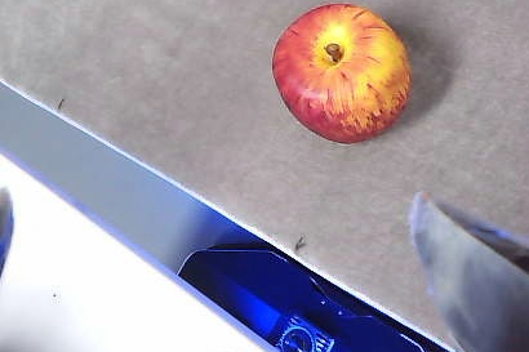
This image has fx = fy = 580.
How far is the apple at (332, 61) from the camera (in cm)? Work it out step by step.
Physical span ≈ 7.6 cm
Edges: (292, 21), (394, 123)
Span in the image = √((394 − 292)² + (123 − 21)²) = 144 px
Depth = focal length × physical span / span in the image = 580 × 7.6 / 144 = 30.6 cm
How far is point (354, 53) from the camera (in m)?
0.292
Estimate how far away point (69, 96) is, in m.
0.448
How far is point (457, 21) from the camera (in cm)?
33.9
